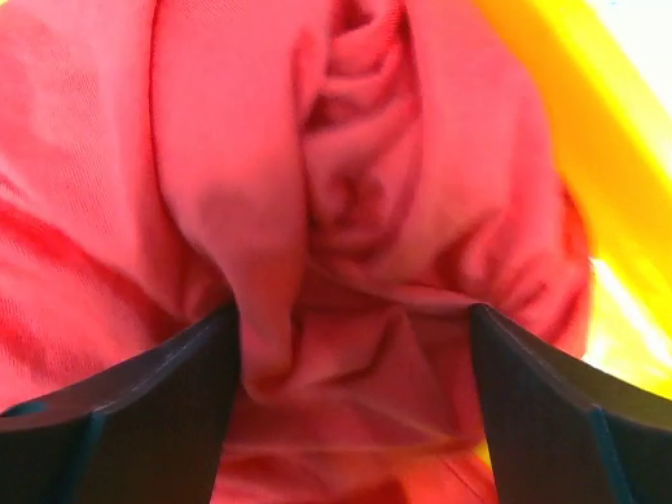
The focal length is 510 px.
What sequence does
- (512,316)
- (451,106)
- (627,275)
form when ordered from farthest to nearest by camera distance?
(627,275)
(512,316)
(451,106)

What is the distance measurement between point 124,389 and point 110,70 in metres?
0.065

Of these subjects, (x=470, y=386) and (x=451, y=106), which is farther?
(x=470, y=386)

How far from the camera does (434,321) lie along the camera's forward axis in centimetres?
13.5

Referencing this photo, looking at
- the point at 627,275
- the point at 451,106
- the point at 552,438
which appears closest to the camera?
the point at 552,438

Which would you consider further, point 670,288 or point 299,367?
point 670,288

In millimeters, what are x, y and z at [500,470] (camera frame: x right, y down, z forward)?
(39, 52, 117)

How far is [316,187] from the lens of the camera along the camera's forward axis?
0.112 metres

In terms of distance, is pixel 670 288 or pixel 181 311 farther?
pixel 670 288

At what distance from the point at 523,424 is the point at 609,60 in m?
0.083

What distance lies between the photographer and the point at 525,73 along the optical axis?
113mm

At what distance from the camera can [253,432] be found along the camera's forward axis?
133 mm

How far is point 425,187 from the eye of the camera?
10.8 cm

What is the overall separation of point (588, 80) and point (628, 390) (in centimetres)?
7.2

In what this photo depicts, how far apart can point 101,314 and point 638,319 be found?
0.535 feet

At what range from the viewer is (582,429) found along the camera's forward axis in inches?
2.90

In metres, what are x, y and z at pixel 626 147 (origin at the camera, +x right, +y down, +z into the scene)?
(0.070, -0.025, 0.118)

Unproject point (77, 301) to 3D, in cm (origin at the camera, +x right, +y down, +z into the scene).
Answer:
(-5.8, 1.1, 11.6)

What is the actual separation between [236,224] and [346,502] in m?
0.094

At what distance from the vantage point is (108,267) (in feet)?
0.372

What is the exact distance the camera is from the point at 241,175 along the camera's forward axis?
0.103m

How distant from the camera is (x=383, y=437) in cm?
13.3

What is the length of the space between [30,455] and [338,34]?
9.3 centimetres
